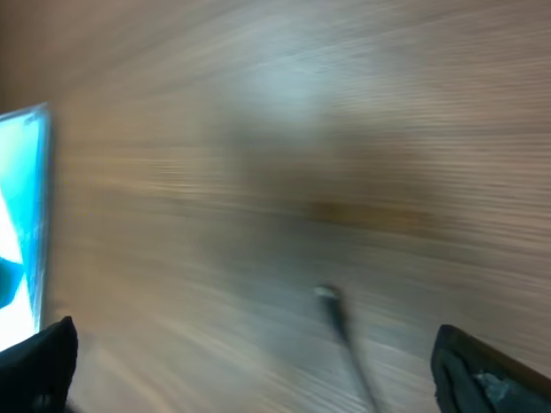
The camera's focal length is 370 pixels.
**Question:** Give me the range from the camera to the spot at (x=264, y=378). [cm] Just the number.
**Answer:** 32.2

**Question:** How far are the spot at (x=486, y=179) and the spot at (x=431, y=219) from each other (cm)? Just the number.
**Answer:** 3.5

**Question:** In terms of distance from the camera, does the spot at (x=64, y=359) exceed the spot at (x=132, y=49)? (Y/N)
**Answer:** N

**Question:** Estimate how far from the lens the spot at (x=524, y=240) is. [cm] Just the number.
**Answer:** 19.1

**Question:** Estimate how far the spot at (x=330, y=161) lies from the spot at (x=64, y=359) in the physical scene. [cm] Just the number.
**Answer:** 19.9

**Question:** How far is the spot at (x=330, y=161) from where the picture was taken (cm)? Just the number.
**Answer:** 25.2

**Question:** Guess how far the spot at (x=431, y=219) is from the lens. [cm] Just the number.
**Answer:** 21.7

